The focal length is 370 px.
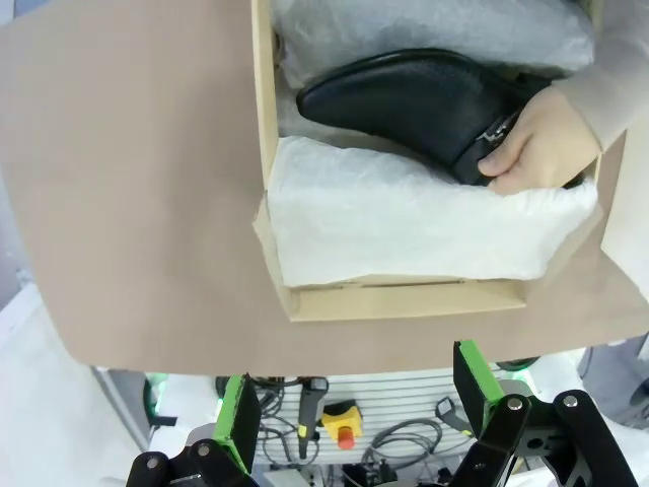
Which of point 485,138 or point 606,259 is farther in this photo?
point 606,259

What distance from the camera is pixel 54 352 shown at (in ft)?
4.77

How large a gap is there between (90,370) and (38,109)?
1.89 meters

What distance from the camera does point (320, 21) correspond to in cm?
27.8

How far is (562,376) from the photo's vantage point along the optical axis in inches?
26.26

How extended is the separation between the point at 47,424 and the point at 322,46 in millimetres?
1987

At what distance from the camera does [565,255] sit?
14.75 inches

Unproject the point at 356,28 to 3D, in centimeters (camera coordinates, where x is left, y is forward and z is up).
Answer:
(-2.6, 27.6, 18.9)

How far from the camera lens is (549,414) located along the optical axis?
0.09 m

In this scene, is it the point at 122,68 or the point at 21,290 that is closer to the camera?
the point at 122,68

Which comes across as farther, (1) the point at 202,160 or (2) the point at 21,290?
(2) the point at 21,290

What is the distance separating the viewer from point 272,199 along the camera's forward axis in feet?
1.01

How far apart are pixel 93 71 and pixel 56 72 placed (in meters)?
0.07

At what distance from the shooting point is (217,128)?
0.40m

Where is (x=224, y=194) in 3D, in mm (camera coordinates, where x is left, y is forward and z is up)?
(124, 434, 68)

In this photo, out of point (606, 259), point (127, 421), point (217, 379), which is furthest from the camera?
point (127, 421)

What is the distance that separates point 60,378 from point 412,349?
1.84m

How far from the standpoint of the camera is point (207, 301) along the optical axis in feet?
1.66

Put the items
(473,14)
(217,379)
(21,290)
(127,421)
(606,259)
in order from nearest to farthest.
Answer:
(473,14) → (606,259) → (217,379) → (21,290) → (127,421)

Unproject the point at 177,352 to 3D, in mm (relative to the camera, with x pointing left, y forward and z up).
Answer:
(242, 553, -167)

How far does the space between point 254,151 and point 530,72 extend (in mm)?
310

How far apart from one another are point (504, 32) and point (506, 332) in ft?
1.49

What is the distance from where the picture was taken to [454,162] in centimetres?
30.2
